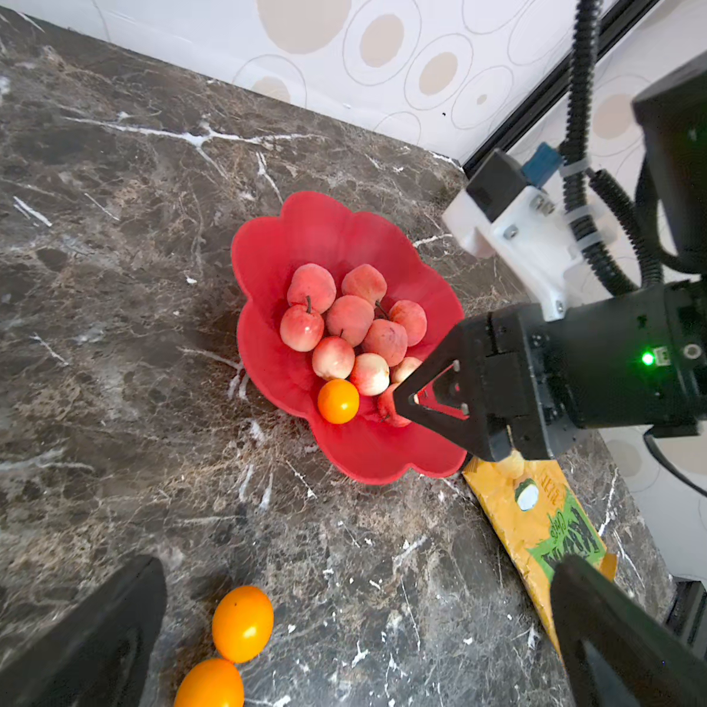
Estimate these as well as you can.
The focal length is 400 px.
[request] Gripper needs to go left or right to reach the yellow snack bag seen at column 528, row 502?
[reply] right
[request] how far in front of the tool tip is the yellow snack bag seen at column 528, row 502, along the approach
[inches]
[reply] 9.0
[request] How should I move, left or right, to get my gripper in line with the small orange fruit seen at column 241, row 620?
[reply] left
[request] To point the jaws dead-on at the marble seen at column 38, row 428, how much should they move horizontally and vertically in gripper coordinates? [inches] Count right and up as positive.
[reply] (-6.9, -1.8)
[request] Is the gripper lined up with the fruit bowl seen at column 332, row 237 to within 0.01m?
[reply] nope
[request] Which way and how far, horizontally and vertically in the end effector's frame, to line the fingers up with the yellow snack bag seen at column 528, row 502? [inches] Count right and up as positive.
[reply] (6.8, -8.5)
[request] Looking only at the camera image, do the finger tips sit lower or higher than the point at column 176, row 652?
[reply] higher
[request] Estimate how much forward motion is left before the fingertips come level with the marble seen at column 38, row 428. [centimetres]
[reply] 11.5
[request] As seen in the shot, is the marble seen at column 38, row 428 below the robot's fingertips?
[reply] nope
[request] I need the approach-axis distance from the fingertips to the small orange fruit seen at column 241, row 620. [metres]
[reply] 0.066
